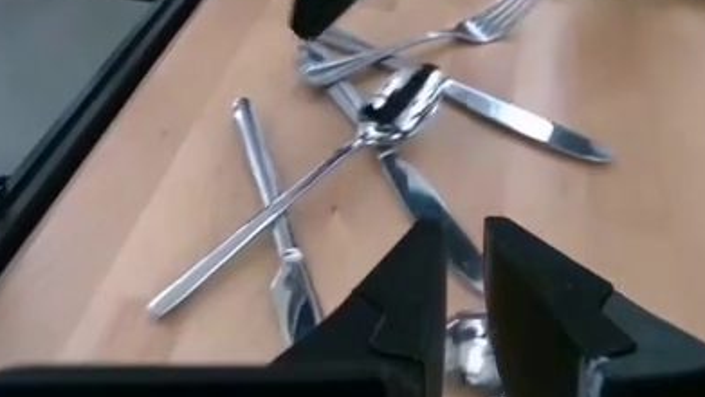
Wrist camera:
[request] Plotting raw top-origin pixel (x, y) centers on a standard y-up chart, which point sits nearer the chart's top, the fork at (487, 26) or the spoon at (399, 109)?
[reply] the spoon
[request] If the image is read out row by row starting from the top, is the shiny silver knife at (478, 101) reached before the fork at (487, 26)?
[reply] no
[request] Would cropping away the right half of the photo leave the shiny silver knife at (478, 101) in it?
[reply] no
